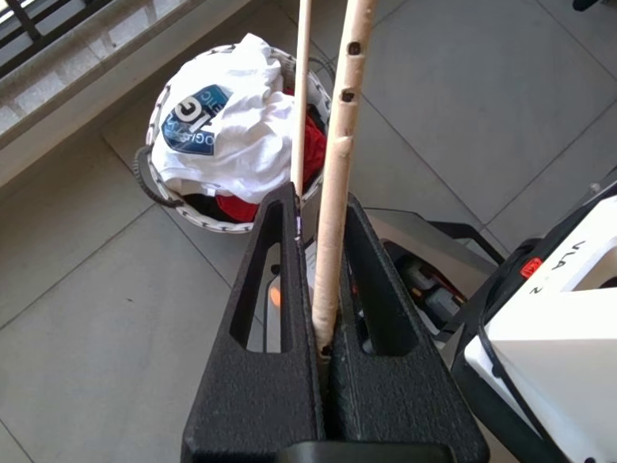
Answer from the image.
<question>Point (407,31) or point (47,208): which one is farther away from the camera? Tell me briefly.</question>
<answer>Looks like point (407,31).</answer>
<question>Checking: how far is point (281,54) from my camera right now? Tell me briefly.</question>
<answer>Roughly 1.04 m.</answer>
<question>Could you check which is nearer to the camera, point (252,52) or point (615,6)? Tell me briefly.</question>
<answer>Point (252,52) is the nearer one.</answer>
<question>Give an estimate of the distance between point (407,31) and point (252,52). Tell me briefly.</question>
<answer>Somewhere around 0.65 m.</answer>
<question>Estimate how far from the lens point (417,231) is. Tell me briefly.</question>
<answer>About 1.14 m.</answer>
